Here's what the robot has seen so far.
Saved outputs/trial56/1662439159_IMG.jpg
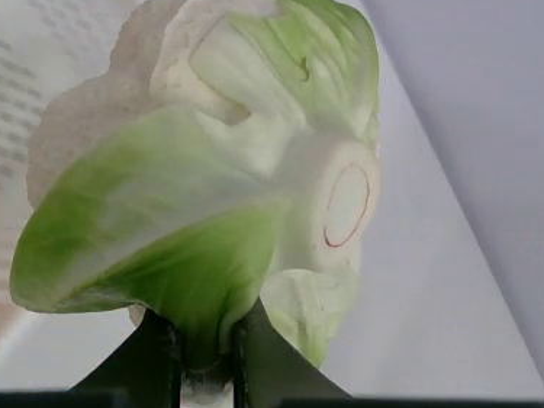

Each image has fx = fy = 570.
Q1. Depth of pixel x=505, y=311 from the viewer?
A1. About 79.9 centimetres from the camera.

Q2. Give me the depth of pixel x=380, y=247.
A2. I'd say 59.6 centimetres.

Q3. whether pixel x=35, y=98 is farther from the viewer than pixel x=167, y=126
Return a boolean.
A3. True

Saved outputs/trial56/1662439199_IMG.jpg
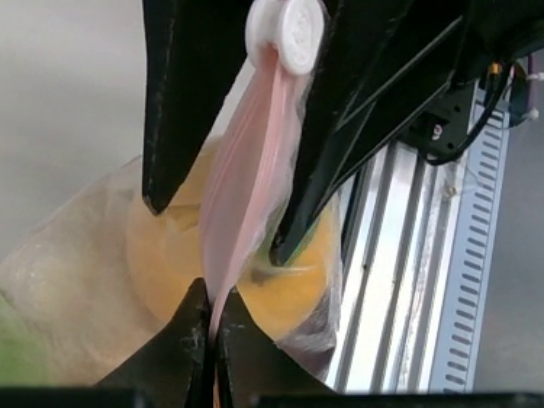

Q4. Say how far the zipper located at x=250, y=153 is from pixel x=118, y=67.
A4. Just about 37.4 centimetres.

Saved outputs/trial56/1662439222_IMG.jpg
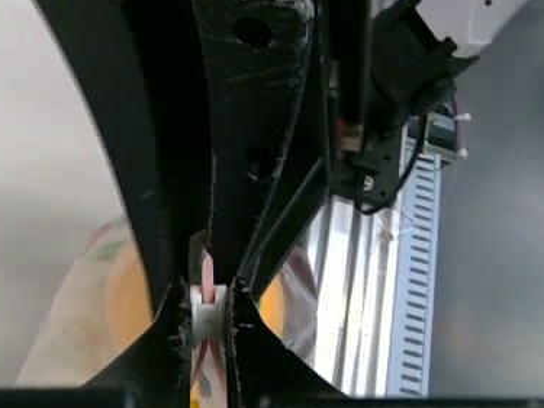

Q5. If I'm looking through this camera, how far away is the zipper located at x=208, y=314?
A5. About 12.0 centimetres.

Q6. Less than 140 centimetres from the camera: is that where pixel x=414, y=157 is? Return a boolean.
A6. True

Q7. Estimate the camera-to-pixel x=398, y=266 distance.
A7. Roughly 54.8 centimetres from the viewpoint.

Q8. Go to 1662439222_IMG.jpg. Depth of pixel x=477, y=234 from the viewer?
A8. Around 58.7 centimetres.

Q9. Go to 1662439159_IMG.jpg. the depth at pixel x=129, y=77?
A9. Looks like 11.8 centimetres.

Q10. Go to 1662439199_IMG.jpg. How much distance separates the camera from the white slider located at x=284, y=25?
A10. Roughly 11.8 centimetres.

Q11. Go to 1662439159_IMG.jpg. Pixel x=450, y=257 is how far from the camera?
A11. Roughly 69.7 centimetres from the viewpoint.

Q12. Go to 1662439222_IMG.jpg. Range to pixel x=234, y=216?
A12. Maybe 14.1 centimetres.

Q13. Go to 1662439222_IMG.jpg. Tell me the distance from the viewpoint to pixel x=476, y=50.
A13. Close to 46.2 centimetres.

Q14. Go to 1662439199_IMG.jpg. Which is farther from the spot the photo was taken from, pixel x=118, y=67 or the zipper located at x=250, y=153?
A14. It's pixel x=118, y=67.

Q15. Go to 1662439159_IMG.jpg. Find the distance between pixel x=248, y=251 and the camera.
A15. Depth: 10.8 centimetres.

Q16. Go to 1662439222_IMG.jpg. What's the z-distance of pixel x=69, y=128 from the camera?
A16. 50.9 centimetres from the camera.

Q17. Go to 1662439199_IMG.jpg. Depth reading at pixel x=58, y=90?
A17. Pixel x=58, y=90 sits about 44.1 centimetres away.

